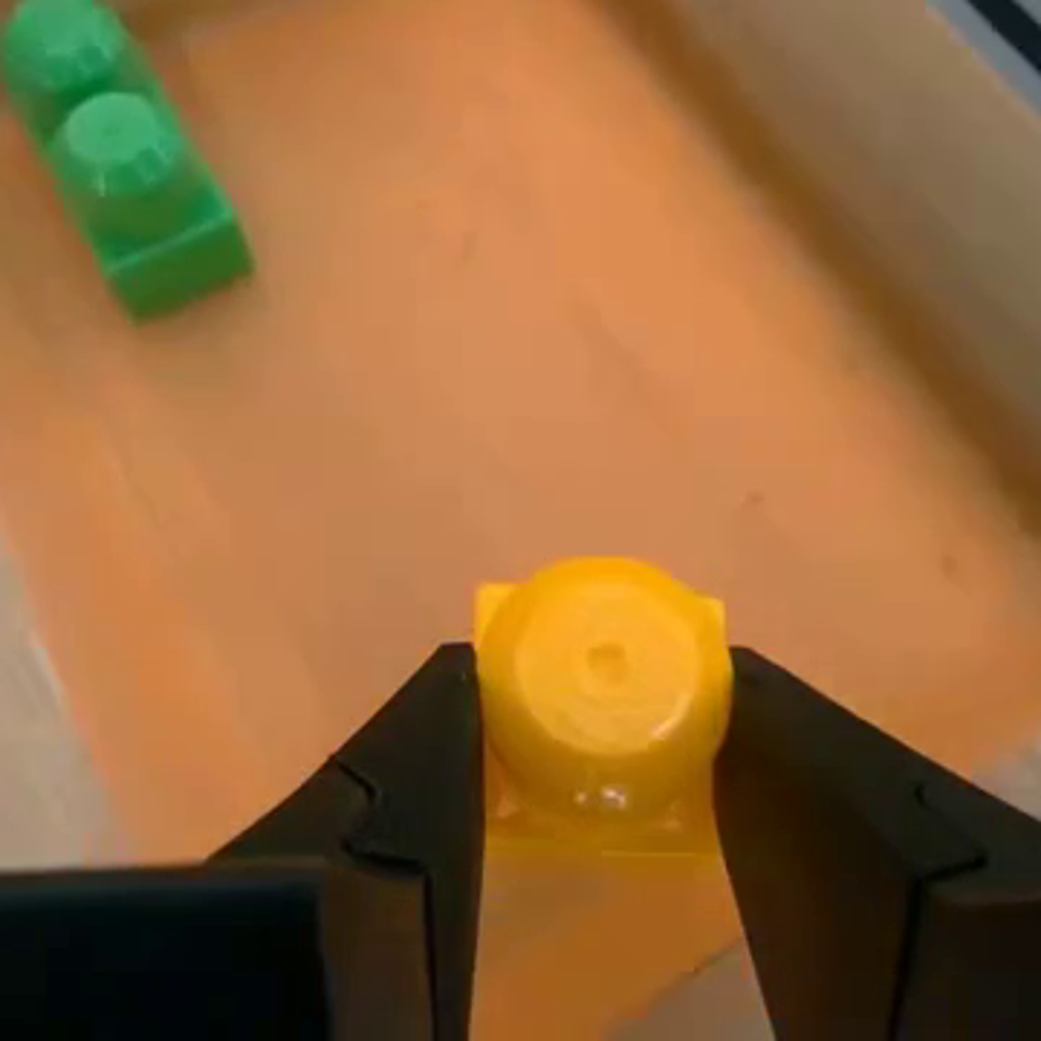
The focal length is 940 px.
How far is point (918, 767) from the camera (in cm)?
7.3
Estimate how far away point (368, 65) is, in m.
0.244
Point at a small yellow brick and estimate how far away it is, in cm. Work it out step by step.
Position in the image: (597, 689)
Edges: (591, 855), (609, 558)
Size in pixels = √((609 - 591)² + (855 - 558)²) = 298 px
Actual size ≈ 3.0 cm
Depth = focal length × actual size / size in pixels = 940 × 3.0 / 298 = 9.5 cm
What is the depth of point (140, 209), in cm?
19.0
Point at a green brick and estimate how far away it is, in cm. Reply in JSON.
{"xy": [125, 157], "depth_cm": 18.6}
